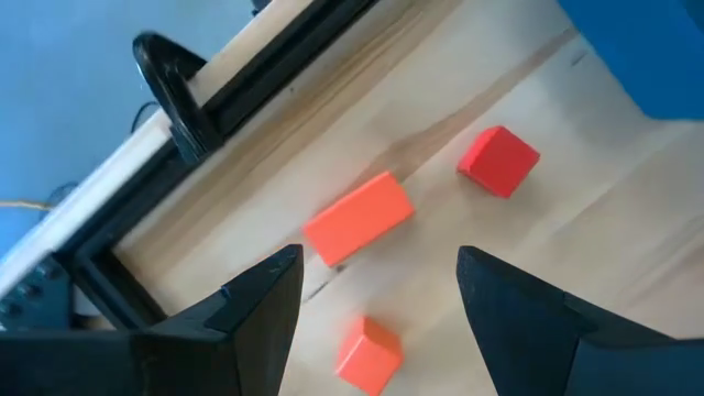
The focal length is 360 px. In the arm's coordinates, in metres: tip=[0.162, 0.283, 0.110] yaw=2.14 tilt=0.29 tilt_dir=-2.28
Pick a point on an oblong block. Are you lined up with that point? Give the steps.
Oblong block: at (356, 217)
Spot straight below the gripper: (387, 224)
Error right in the image ≈ -0.018 m
Error up in the image ≈ 0.004 m
Image right, in the arm's axes = (cos(yaw), sin(yaw)) = (cos(2.14), sin(2.14)) = (-0.539, 0.842)
Image up, in the arm's axes = (-sin(yaw), cos(yaw)) = (-0.842, -0.539)
Move = error right × image right + error up × image up = -0.018 × (-0.539, 0.842) + 0.004 × (-0.842, -0.539) = (0.006, -0.017) m
Target = tip + move = (0.162, 0.283) + (0.006, -0.017) = (0.168, 0.266) m
Length of the move = √(0.006² + (-0.017)²) = 0.018 m
Lined up (within 0.02 m)? 0.018 < 0.02, so yes
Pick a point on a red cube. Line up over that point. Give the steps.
Red cube: at (498, 161)
Spot straight below the gripper: (387, 224)
Error right in the image ≈ 0.061 m
Error up in the image ≈ 0.034 m
Image right, in the arm's axes = (cos(yaw), sin(yaw)) = (cos(2.14), sin(2.14)) = (-0.539, 0.842)
Image up, in the arm's axes = (-sin(yaw), cos(yaw)) = (-0.842, -0.539)
Move = error right × image right + error up × image up = 0.061 × (-0.539, 0.842) + 0.034 × (-0.842, -0.539) = (-0.062, 0.033) m
Target = tip + move = (0.162, 0.283) + (-0.062, 0.033) = (0.100, 0.316) m
Length of the move = √((-0.062)² + 0.033²) = 0.070 m
Lined up already (within 0.02 m)? 0.070 ≥ 0.02, so no
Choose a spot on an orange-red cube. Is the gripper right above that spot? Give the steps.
Orange-red cube: at (369, 351)
Spot straight below the gripper: (387, 224)
Error right in the image ≈ -0.011 m
Error up in the image ≈ -0.076 m
Image right, in the arm's axes = (cos(yaw), sin(yaw)) = (cos(2.14), sin(2.14)) = (-0.539, 0.842)
Image up, in the arm's axes = (-sin(yaw), cos(yaw)) = (-0.842, -0.539)
Move = error right × image right + error up × image up = -0.011 × (-0.539, 0.842) + (-0.076) × (-0.842, -0.539) = (0.070, 0.032) m
Target = tip + move = (0.162, 0.283) + (0.070, 0.032) = (0.232, 0.315) m
Length of the move = √(0.070² + 0.032²) = 0.077 m
Lined up (within 0.02 m)? 0.077 ≥ 0.02, so no
